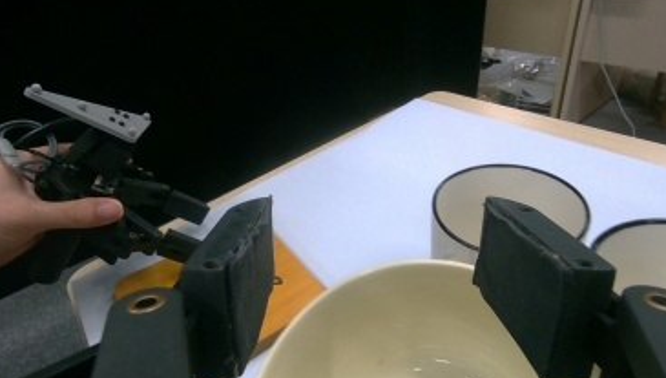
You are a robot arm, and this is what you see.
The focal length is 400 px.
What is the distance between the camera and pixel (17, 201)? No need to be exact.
28 cm from the camera.

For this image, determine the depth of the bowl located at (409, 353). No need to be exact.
Looks like 18 cm.

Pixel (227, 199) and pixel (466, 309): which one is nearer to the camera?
Pixel (466, 309) is in front.

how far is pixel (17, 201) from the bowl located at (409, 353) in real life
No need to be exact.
They're about 28 cm apart.

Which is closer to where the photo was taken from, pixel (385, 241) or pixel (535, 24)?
Pixel (385, 241) is closer.

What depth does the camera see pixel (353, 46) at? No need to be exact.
Depth: 137 cm.

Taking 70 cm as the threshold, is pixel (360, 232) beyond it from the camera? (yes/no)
No.

